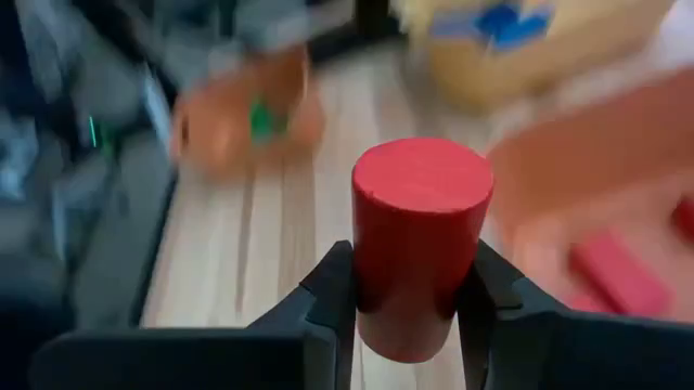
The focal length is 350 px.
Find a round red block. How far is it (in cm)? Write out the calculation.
Pixel: (423, 179)
Endpoints: (355, 250), (475, 250)
Span in the image = 475 - 355 = 120 px
Actual span ≈ 2.6 cm
Distance from the camera = focal length * actual span / span in the image = 350 * 2.6 / 120 = 7.6 cm
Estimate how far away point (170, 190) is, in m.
0.531
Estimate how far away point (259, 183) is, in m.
0.468
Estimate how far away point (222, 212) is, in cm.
46.5
